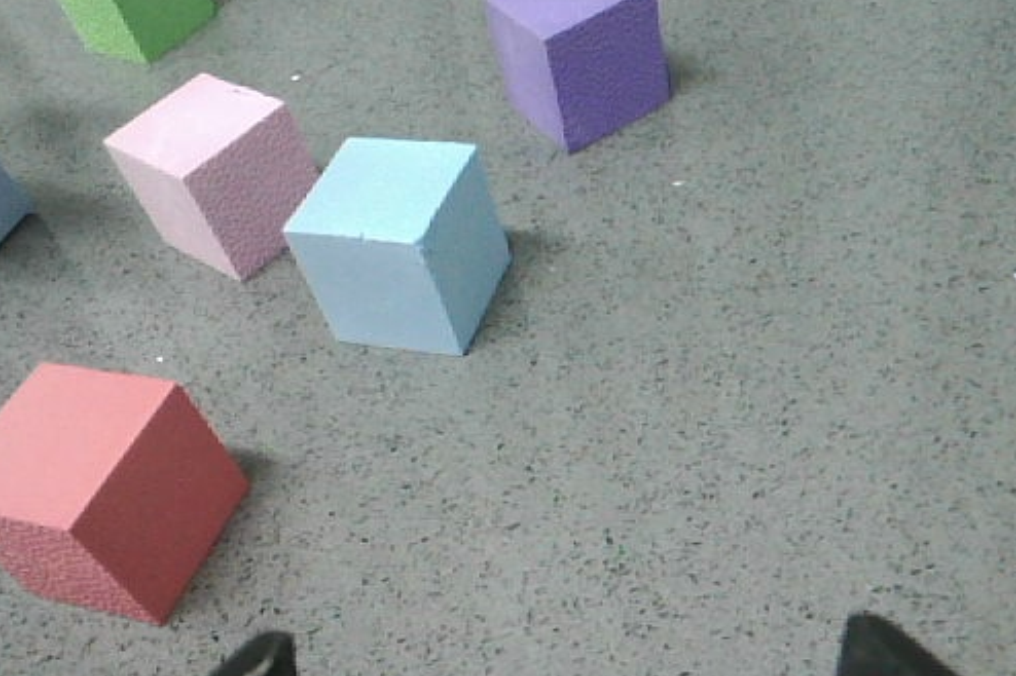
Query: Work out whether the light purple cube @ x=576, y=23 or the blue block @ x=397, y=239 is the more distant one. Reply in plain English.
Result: Looks like the light purple cube.
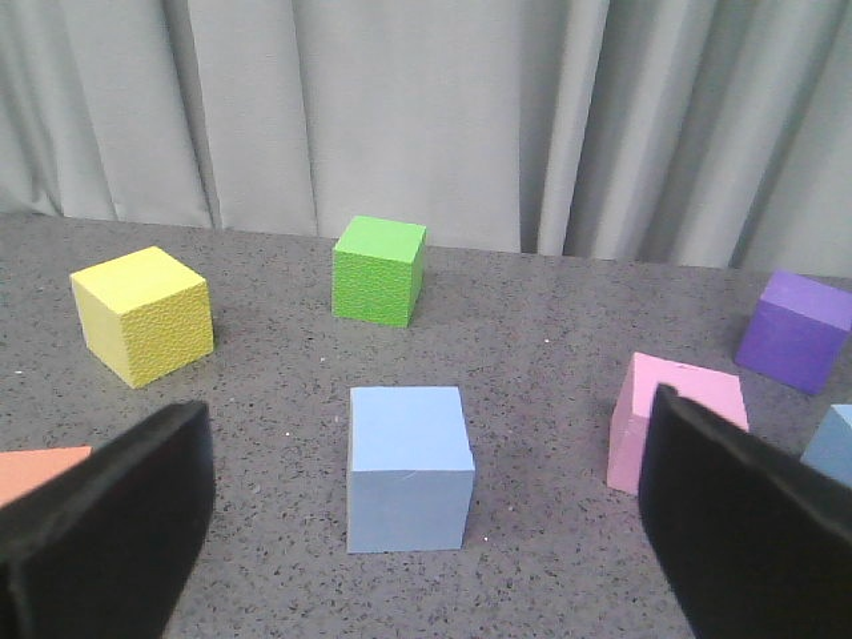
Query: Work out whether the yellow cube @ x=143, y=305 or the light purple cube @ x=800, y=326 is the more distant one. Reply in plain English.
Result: Looks like the light purple cube.
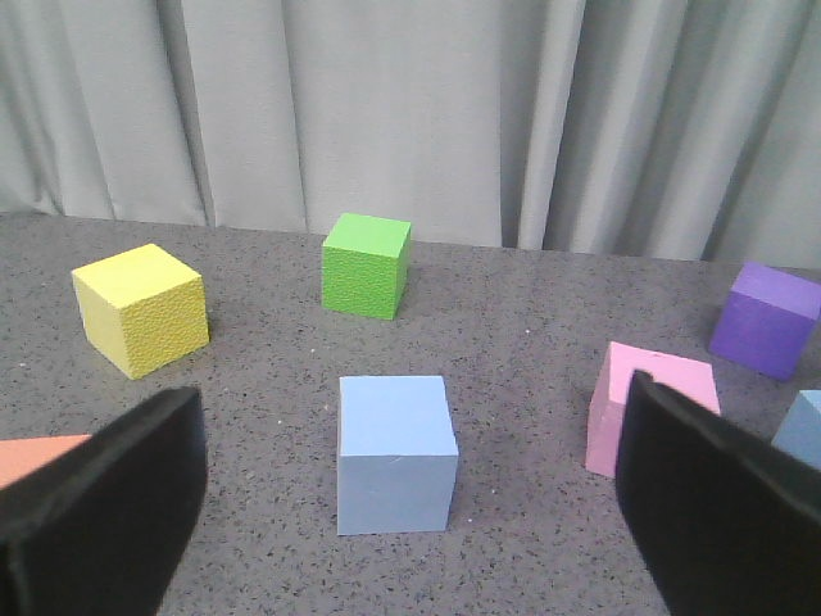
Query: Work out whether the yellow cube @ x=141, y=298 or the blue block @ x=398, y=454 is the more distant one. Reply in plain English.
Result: Looks like the yellow cube.
